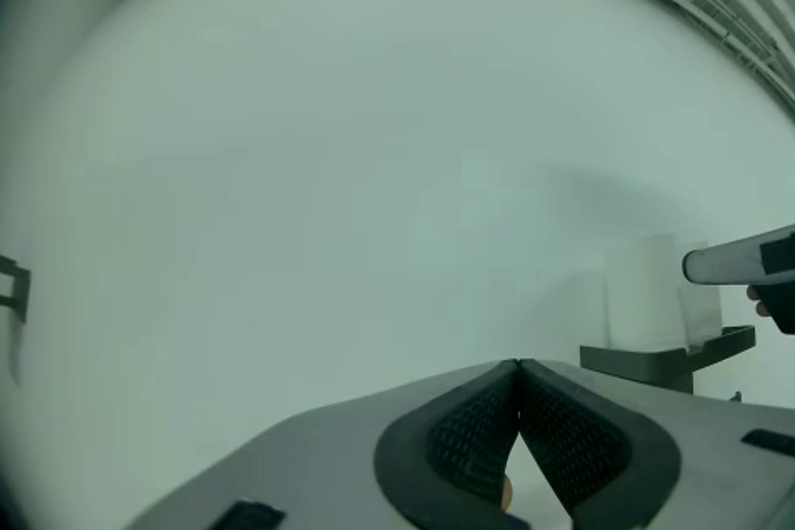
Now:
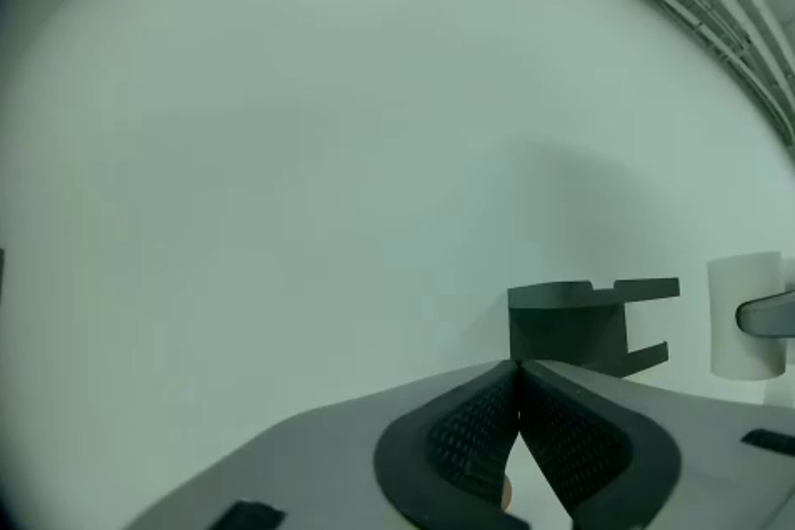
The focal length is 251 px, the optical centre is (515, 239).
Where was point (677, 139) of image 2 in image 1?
[726, 160]
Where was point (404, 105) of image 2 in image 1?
[459, 141]
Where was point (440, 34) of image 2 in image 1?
[487, 59]
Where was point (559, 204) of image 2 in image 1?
[626, 244]
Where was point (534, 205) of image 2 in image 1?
[603, 248]
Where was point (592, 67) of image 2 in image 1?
[640, 89]
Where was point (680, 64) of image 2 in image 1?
[716, 77]
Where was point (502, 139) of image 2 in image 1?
[565, 176]
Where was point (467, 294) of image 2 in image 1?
[541, 351]
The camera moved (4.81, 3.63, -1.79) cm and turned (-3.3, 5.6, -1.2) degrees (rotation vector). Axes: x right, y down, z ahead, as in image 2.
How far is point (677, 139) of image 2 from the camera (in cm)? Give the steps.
Match in image 1: (726, 160)
Lens distortion: too large to triangulate
Depth: about 47.3 cm
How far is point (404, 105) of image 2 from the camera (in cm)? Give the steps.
Match in image 1: (459, 141)
Lens distortion: too large to triangulate
Depth: about 26.0 cm
